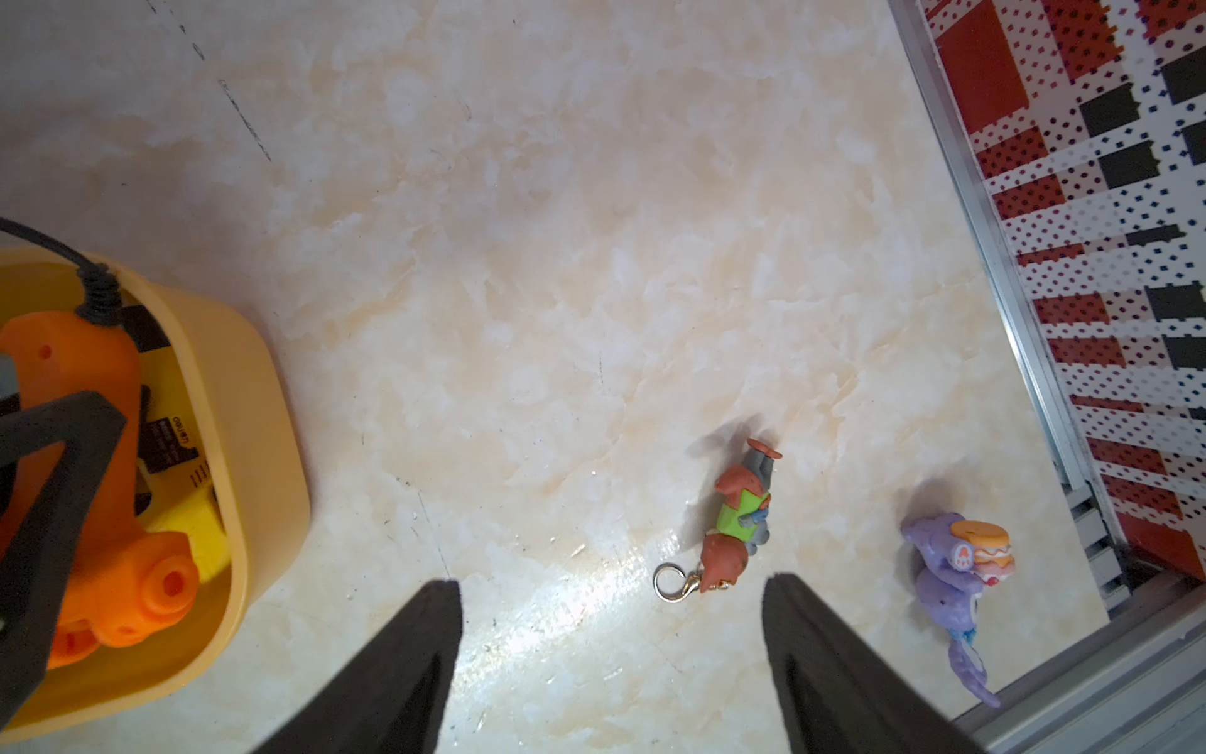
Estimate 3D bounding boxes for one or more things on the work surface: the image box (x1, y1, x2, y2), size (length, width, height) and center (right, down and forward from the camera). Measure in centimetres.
1. purple toy figurine: [902, 513, 1014, 708], [10.2, 3.8, 4.0], [21.0, 12.9, 25.5] cm
2. brown figurine keychain: [653, 439, 782, 603], [9.8, 4.3, 2.6], [6.9, 8.0, 24.5] cm

